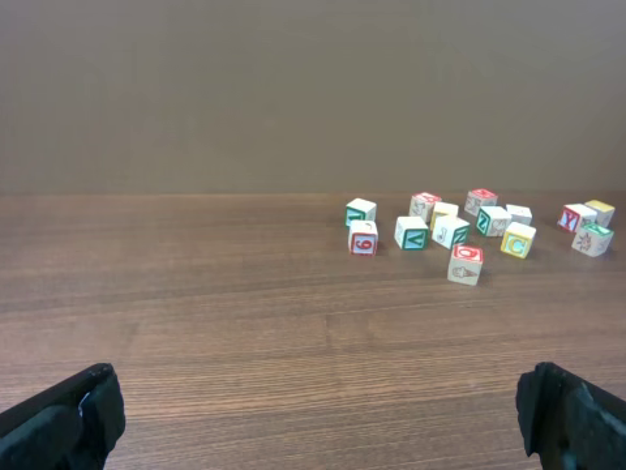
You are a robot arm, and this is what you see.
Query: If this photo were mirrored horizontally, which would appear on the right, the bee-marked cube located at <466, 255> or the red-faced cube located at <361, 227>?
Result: The red-faced cube.
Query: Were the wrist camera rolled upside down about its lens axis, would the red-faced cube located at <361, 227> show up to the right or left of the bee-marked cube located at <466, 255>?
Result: Right.
